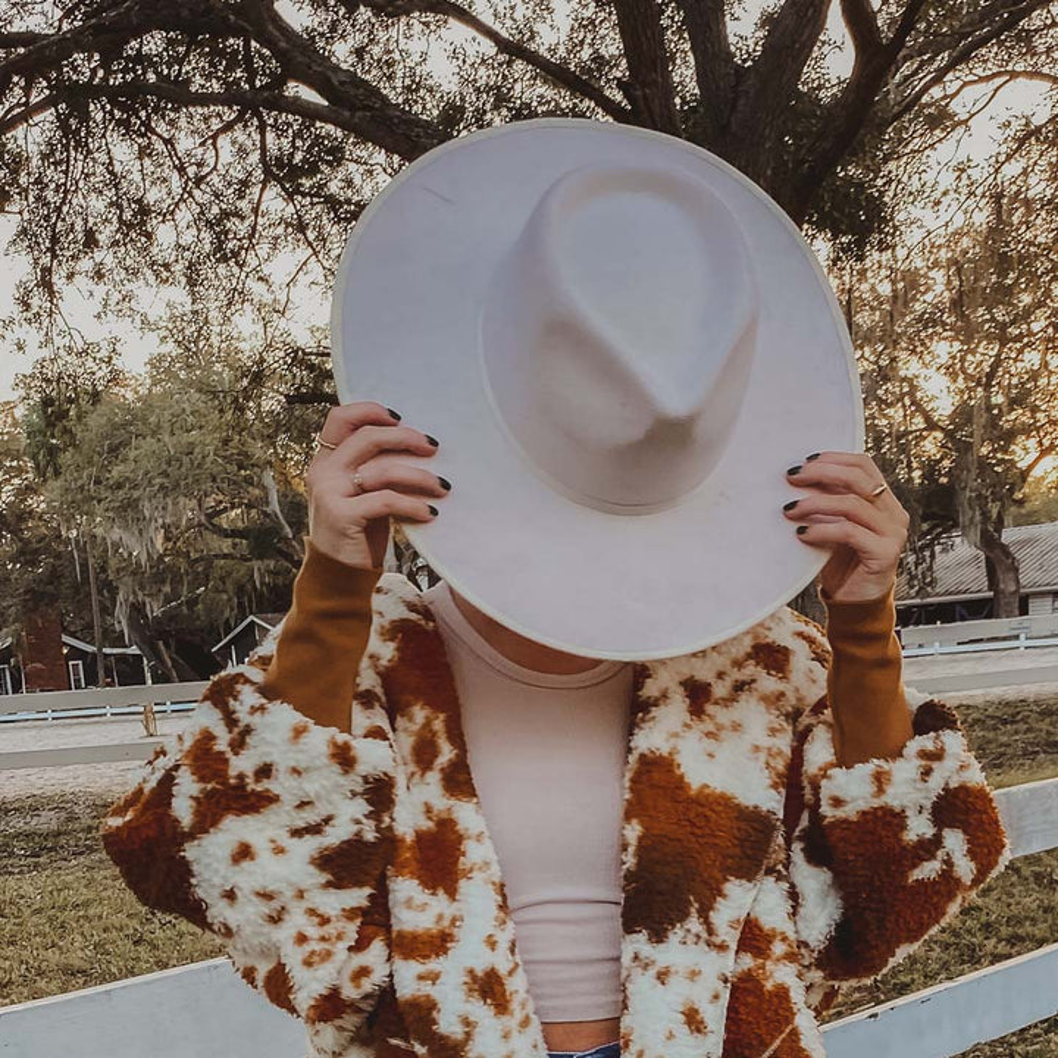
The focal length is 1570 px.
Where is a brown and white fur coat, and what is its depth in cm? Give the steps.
Pixel: (426, 882)
Edges: (103, 838), (1007, 853)
Size in pixels = √((1007 - 103)² + (853 - 838)²) = 904 px
Real size ≈ 66.0 cm
Distance from the camera = focal length · real size / size in pixels = 1570 · 66.0 / 904 = 114.6 cm
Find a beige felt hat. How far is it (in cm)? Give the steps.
Pixel: (600, 379)
Edges: (463, 137), (745, 626)
Size in pixels = √((745 - 463)² + (626 - 137)²) = 564 px
Real size ≈ 40.3 cm
Distance from the camera = focal length · real size / size in pixels = 1570 · 40.3 / 564 = 112.2 cm
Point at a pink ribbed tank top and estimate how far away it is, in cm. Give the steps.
Pixel: (551, 810)
Edges: (445, 585), (595, 1017)
Size in pixels = √((595 - 445)² + (1017 - 585)²) = 457 px
Real size ≈ 34.5 cm
Distance from the camera = focal length · real size / size in pixels = 1570 · 34.5 / 457 = 118.5 cm
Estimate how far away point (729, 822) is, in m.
1.169
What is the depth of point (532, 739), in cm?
119.5
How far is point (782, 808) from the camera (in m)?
1.192
